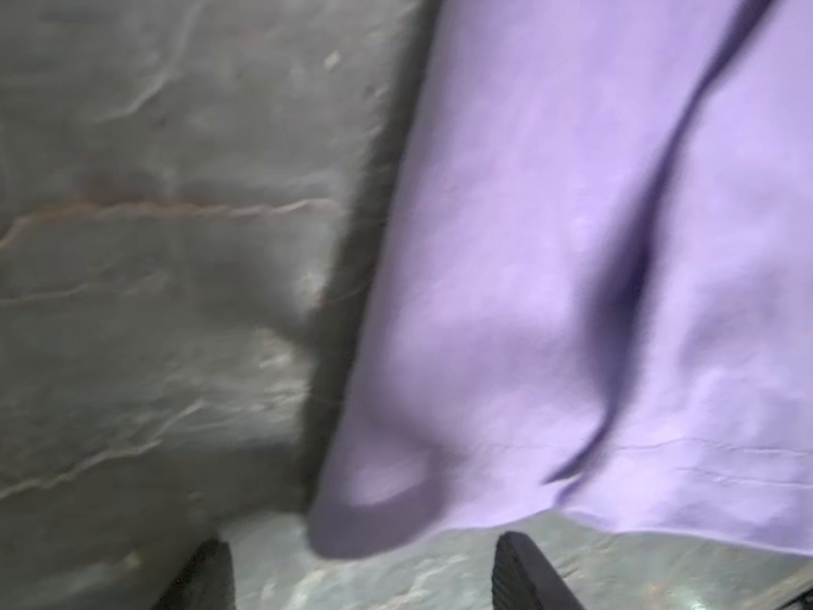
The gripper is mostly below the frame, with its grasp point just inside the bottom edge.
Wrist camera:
In the direction the gripper is pointing, how far off is the lavender cloth located at (699, 125)? Reply in plain English.
The approach depth from the fingertips to the lavender cloth located at (699, 125) is about 3.5 centimeters.
to point at the lavender cloth located at (699, 125) how must the gripper move in left right and up down
Reply in plain English.
The alignment correction needed for the lavender cloth located at (699, 125) in the gripper's own frame is 6.2 centimeters to the right and 6.7 centimeters up.
